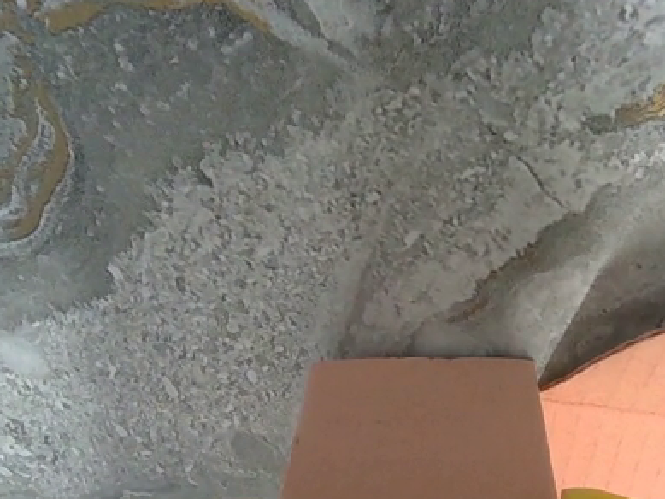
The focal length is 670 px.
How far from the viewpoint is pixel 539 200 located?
0.099 metres

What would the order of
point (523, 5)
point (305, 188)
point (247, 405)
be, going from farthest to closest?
1. point (247, 405)
2. point (305, 188)
3. point (523, 5)

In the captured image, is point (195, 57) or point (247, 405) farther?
point (247, 405)

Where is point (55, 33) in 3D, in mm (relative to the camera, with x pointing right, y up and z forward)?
(-42, 33, 107)

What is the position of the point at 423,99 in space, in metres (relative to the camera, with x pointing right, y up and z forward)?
(0.013, 0.021, 0.096)

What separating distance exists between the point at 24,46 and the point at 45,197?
0.027 metres

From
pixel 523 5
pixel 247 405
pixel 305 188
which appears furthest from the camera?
pixel 247 405

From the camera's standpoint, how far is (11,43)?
110mm

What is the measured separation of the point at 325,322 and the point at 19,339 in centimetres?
7.1

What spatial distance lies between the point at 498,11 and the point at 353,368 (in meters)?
0.066

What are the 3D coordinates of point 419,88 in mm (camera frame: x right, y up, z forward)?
(13, 23, 95)

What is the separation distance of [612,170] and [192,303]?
0.079m

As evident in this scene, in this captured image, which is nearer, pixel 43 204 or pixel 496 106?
pixel 496 106

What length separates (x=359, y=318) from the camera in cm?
12.1

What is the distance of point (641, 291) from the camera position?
10.2cm

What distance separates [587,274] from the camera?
10.4 cm

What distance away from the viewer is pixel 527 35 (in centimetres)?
8.7

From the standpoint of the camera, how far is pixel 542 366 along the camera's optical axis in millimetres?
116

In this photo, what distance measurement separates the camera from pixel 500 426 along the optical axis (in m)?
0.104

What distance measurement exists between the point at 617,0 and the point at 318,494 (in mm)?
79

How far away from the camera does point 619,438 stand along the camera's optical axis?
0.120 metres

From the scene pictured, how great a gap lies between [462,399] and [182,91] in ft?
0.219
